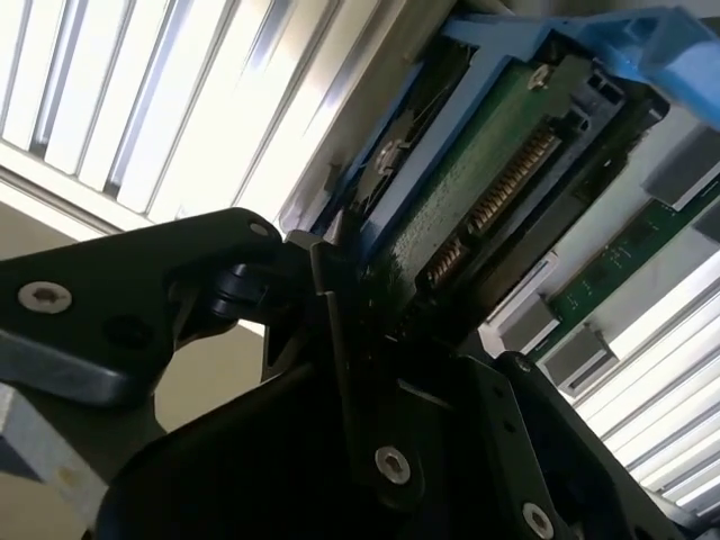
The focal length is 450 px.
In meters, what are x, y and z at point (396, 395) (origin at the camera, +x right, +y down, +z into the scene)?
(0.007, 0.023, 0.080)

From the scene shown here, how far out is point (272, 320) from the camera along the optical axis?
0.112 m

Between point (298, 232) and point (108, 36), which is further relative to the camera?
point (108, 36)

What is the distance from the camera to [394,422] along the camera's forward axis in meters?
0.074

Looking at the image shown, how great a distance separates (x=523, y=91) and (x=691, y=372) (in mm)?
276

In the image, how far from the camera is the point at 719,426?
30.4 cm

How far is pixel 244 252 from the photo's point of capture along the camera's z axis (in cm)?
10.2

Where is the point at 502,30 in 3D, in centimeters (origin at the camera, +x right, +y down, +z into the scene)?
(3.7, -6.2, 11.5)

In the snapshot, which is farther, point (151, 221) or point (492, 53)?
point (151, 221)

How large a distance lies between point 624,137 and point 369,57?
149mm

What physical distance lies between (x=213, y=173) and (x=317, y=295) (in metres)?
0.165

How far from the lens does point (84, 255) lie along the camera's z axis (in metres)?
0.078

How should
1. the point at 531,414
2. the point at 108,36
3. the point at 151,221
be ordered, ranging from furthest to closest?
the point at 151,221, the point at 108,36, the point at 531,414

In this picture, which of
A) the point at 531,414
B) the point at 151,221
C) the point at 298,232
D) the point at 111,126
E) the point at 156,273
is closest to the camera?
the point at 156,273

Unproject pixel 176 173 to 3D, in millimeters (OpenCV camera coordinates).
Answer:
(-99, -51, 243)

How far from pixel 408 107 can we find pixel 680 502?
0.383 meters

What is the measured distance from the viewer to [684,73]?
7.3 cm

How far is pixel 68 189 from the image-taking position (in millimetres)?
253

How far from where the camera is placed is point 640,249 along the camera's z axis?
22.2cm

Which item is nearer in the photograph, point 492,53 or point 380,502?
point 380,502

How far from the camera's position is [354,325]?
0.310ft

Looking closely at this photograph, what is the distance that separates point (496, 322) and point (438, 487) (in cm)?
20.5

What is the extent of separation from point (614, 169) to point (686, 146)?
6.45 inches
